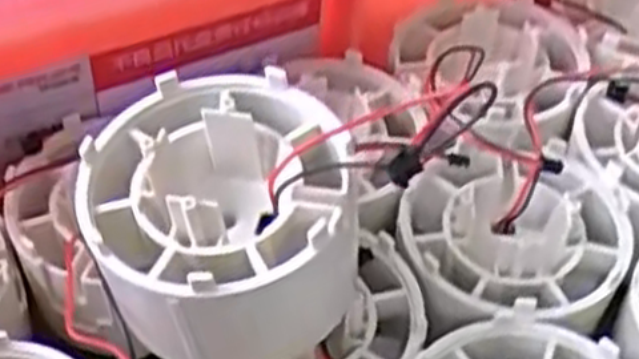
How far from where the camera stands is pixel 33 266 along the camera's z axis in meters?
0.22

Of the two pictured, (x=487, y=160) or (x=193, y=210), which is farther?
(x=487, y=160)

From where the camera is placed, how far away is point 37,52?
0.21 meters

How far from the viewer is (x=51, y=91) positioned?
238mm

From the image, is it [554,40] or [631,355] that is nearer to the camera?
[631,355]

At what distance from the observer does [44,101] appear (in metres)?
0.24

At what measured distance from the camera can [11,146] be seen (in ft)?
0.79

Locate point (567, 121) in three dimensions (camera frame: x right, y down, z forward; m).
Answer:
(0.063, -0.014, 0.256)

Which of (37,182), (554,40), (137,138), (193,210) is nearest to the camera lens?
(193,210)

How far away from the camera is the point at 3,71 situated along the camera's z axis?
208 millimetres

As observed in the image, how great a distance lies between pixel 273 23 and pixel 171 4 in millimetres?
38

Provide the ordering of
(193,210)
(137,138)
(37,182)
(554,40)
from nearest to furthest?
(193,210), (137,138), (37,182), (554,40)

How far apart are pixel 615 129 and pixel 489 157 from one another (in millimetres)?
34

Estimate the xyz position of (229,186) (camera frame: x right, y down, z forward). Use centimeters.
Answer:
(-1.8, 0.1, 19.8)

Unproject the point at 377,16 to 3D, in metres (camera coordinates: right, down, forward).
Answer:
(0.015, -0.042, 0.261)

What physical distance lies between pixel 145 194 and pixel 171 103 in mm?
22

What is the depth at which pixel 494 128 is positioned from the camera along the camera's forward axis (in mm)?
250

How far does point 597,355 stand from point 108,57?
12.4 cm

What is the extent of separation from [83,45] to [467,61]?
100 millimetres

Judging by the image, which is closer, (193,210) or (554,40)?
(193,210)

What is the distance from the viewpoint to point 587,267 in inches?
8.98

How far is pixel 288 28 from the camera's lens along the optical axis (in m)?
0.26

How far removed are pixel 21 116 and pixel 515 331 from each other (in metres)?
0.13
